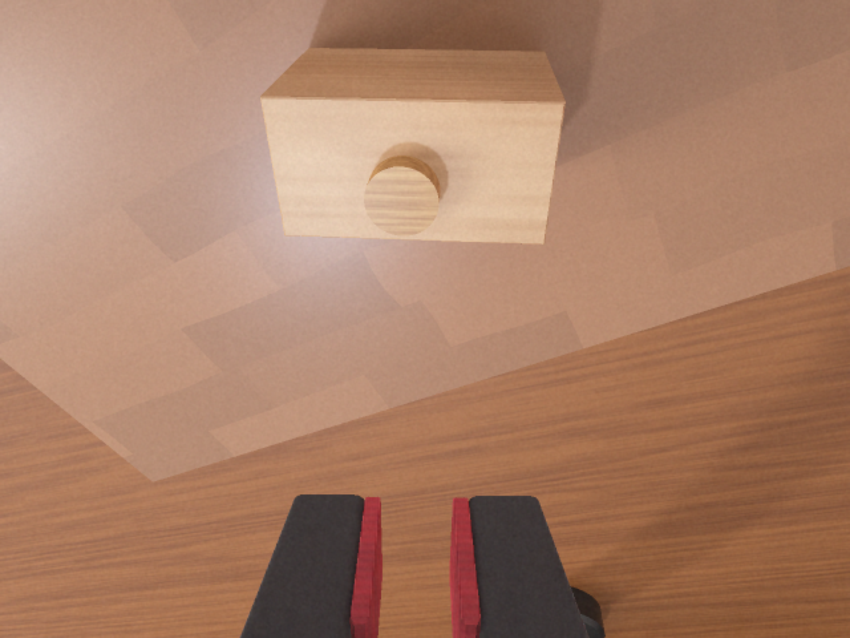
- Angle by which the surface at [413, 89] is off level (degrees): 90
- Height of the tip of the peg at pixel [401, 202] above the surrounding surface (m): 0.008
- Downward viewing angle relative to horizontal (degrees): 52
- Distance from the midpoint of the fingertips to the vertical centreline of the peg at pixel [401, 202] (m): 0.013
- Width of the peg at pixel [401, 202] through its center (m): 0.021
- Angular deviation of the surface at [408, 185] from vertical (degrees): 90
